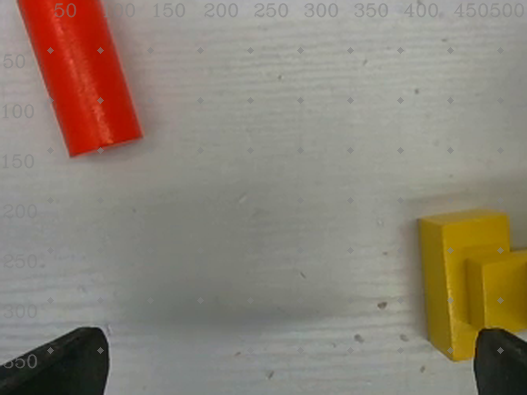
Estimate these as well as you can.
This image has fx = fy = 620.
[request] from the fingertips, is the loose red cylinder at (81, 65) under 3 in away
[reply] No.
